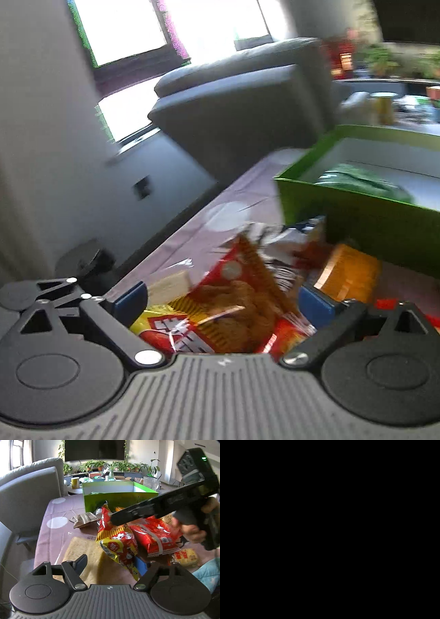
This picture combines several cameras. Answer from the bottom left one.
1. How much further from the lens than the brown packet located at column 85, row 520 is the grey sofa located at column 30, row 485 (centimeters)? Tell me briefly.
by 11.1 centimeters
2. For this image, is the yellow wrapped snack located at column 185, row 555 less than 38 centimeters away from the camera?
Yes.
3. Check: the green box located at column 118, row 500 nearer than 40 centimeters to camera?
Yes.
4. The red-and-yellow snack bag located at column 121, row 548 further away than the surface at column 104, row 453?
No.
